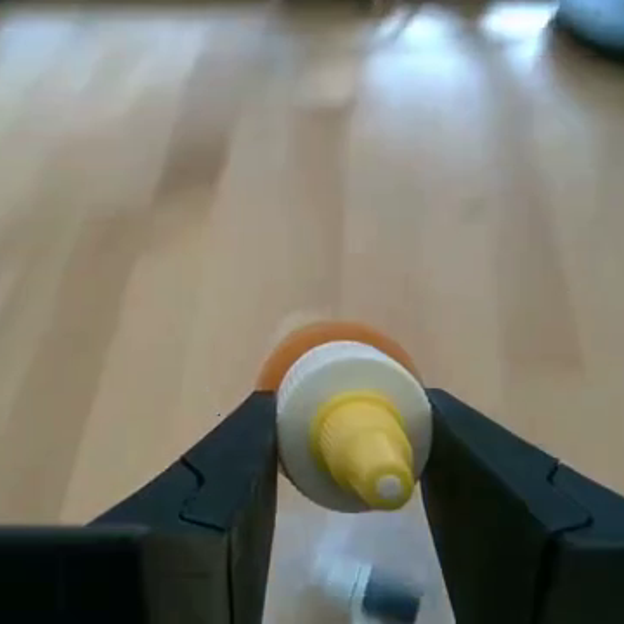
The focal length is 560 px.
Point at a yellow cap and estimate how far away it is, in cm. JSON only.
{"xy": [357, 435], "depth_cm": 8.4}
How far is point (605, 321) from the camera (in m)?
0.339
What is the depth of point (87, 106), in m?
0.491
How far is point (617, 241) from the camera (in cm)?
37.3
